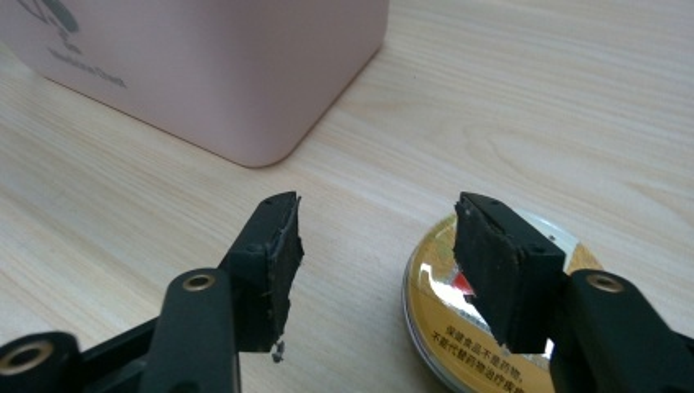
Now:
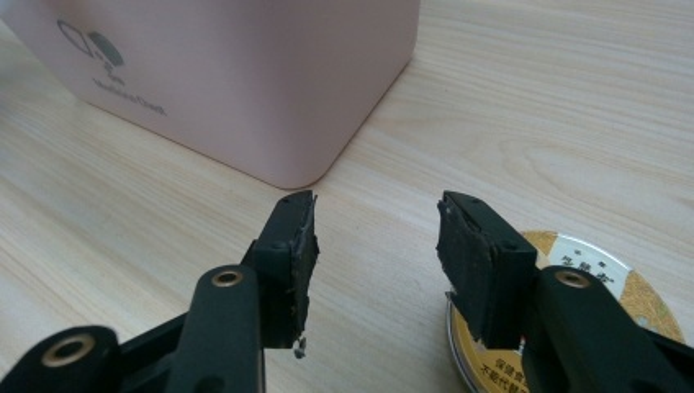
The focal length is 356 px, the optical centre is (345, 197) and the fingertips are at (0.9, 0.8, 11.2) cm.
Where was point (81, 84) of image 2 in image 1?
[35, 54]
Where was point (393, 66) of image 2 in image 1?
[363, 54]
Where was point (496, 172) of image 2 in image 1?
[459, 155]
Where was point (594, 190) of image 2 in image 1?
[552, 174]
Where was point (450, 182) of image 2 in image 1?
[415, 164]
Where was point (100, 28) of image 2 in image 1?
out of view
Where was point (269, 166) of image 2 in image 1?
[233, 145]
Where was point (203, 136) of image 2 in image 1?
[164, 110]
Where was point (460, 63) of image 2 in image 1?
[429, 51]
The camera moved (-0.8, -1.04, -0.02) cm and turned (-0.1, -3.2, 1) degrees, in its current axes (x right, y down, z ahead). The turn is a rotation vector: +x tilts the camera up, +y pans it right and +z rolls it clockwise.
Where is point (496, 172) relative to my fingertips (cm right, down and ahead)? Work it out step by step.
In image 1: (459, 155)
Lens distortion: small
Corrected for the turn = (459, 155) rotated by (0.1, 3.2, -1) degrees = (481, 151)
Parallax in y = 151 - 172 = -21 px
Pixels from centre = 151 - 197 = -46 px
Depth = (focal length × move down - pixels from centre × move ahead) / parallax = (356 × (-1.04) - (-46) × (-0.02)) / (-21) = (-370.24 - 0.92) / (-21) = -371.16 / (-21) = 17.7 cm
Right of the camera = (x - centre x) × depth / focal length = (496 - 345) × 17.7 / 356 = 7.5 cm
Down from the camera = (y - centre y) × depth / focal length = (172 - 197) × 17.7 / 356 = -1.2 cm
Offset = (right, down, depth) - fingertips = (7.5, -1.2, 17.7) - (0.9, 0.8, 11.2) = (6.6, -2.0, 6.5) cm
Between the fingers? no
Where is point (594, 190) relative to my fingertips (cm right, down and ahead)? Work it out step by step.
In image 1: (552, 174)
Lens distortion: small
Corrected for the turn = (552, 174) rotated by (0.1, 3.2, -1) degrees = (579, 169)
Parallax in y = 169 - 190 = -21 px
Pixels from centre = 169 - 197 = -28 px
Depth = (focal length × move down - pixels from centre × move ahead) / parallax = (356 × (-1.04) - (-28) × (-0.02)) / (-21) = (-370.24 - 0.56) / (-21) = -370.8 / (-21) = 17.7 cm
Right of the camera = (x - centre x) × depth / focal length = (594 - 345) × 17.7 / 356 = 12.4 cm
Down from the camera = (y - centre y) × depth / focal length = (190 - 197) × 17.7 / 356 = -0.3 cm
Offset = (right, down, depth) - fingertips = (12.4, -0.3, 17.7) - (0.9, 0.8, 11.2) = (11.5, -1.1, 6.5) cm
Between the fingers? no
